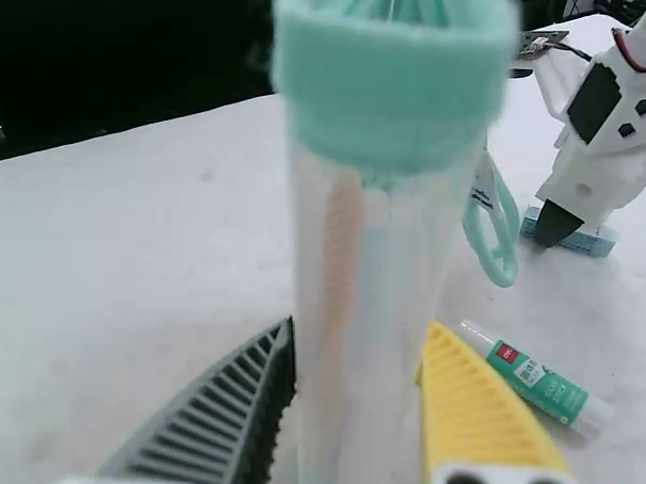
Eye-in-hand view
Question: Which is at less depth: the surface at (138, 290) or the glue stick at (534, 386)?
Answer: the glue stick at (534, 386)

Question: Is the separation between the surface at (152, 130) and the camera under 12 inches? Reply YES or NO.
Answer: NO

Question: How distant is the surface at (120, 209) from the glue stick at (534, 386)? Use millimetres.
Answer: ~295 millimetres

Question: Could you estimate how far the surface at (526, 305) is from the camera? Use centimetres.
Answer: ~28.2 centimetres

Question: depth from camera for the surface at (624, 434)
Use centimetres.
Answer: ~22.6 centimetres

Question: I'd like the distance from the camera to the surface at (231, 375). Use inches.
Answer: ~4.3 inches

